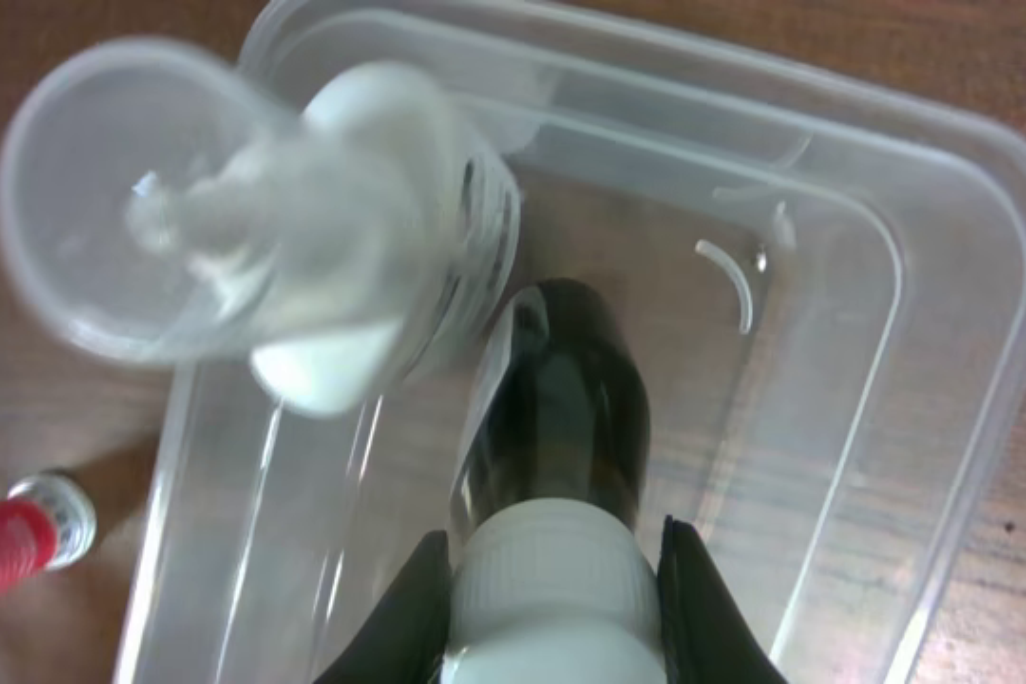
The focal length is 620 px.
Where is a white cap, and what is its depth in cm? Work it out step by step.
Location: (555, 599)
Endpoints: (455, 591), (656, 591)
Size in the image = 656 − 455 = 201 px
True size ≈ 2.4 cm
Depth = focal length × true size ÷ size in the image = 620 × 2.4 ÷ 201 = 7.4 cm
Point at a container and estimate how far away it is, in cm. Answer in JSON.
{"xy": [835, 358], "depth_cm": 19.1}
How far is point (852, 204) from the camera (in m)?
0.185
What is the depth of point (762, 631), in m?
0.203
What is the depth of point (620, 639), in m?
0.064
